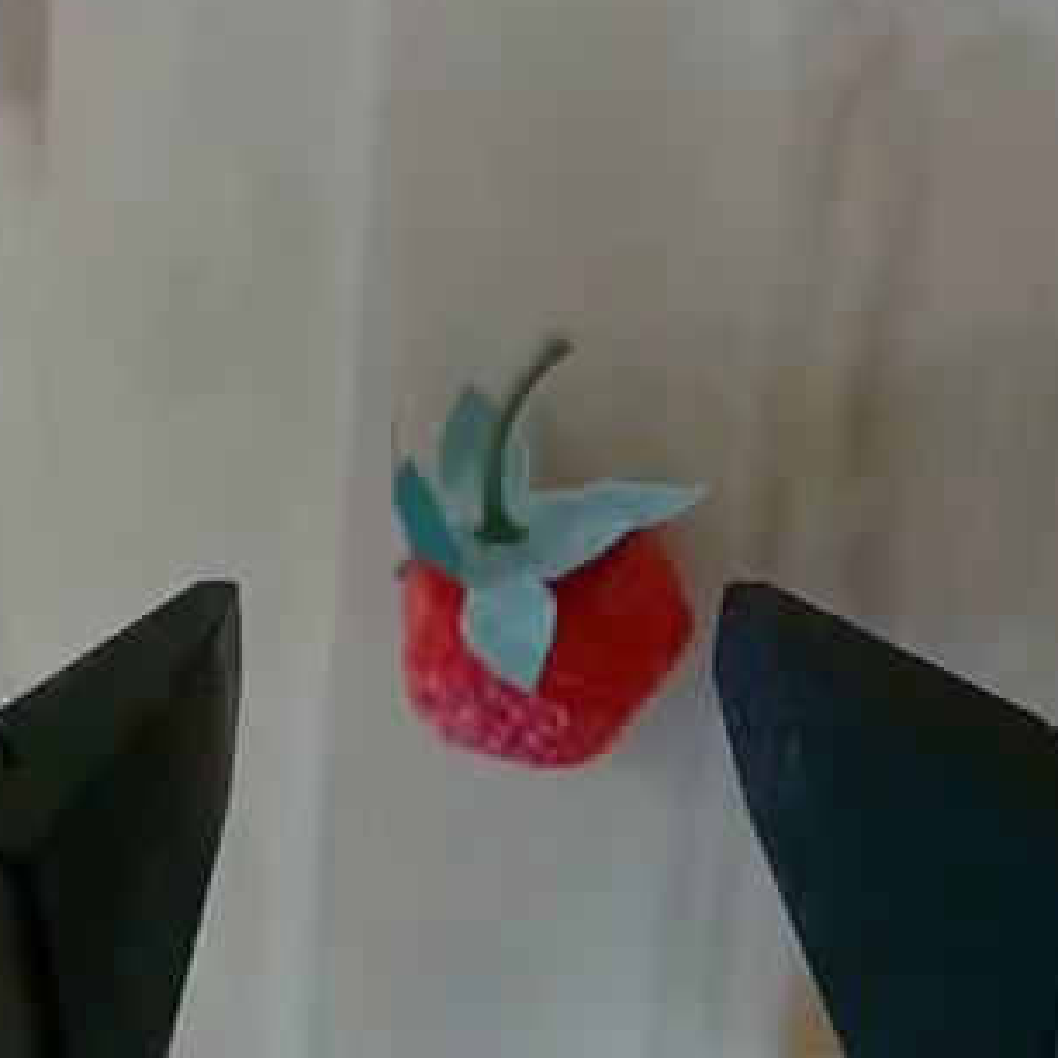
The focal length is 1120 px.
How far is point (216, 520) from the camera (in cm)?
15.1
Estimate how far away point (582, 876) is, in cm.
14.7
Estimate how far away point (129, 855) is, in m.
0.073
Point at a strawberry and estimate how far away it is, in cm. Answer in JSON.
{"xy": [548, 610], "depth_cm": 12.5}
